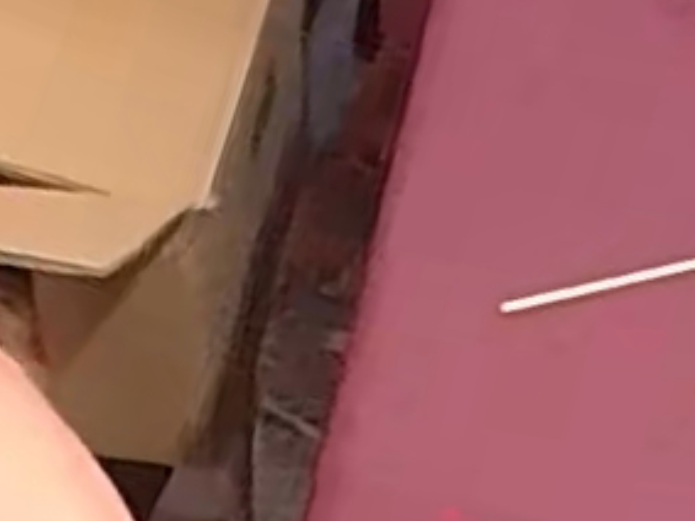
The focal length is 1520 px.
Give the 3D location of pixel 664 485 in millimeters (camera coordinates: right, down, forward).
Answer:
(116, 83, 551)

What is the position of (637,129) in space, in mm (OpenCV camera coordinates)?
(133, -60, 695)

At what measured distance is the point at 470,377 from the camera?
1.943ft

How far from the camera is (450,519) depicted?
0.532 metres

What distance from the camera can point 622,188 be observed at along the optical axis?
0.664 meters

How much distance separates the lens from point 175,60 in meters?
1.284

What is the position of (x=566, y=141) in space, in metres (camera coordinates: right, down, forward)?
(0.100, -0.054, 0.694)

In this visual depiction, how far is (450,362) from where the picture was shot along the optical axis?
0.597 m

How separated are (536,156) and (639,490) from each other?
0.192 meters

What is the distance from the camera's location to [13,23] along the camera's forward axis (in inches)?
52.25

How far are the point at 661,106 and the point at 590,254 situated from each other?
0.369ft

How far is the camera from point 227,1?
48.31 inches

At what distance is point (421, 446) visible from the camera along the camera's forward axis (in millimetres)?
566

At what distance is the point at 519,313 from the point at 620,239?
0.060 meters

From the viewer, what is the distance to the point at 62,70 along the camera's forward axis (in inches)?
52.64

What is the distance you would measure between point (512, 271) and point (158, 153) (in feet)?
2.512
